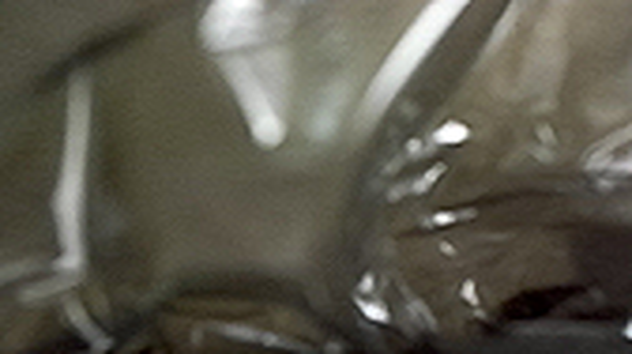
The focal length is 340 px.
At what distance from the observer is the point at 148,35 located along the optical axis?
13.3 cm

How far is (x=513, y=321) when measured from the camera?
0.099 m

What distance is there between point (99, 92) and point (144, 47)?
2.6 cm

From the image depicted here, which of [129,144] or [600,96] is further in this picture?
[129,144]

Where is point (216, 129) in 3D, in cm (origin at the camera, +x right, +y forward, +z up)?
(-3.7, 12.5, 1.7)

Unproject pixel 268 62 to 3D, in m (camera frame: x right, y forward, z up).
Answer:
(-0.017, 0.122, 0.041)

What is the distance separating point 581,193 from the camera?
0.102 metres

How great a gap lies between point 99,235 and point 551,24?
171 mm

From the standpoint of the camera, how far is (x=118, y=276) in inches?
5.05

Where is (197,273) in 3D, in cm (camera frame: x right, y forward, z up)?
(-4.3, 12.3, -3.5)

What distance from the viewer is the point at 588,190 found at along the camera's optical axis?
10.2cm

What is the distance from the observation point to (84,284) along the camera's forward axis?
130 mm

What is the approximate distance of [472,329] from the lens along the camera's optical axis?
0.330ft

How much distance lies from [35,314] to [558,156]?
7.64 inches

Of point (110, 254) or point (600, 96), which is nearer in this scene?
point (600, 96)

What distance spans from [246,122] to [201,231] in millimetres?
43

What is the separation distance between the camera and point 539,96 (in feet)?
0.342

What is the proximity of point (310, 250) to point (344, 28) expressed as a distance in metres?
0.077

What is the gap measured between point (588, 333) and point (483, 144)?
0.181 ft

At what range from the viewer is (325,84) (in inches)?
4.70

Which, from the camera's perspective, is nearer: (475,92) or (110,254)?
(475,92)
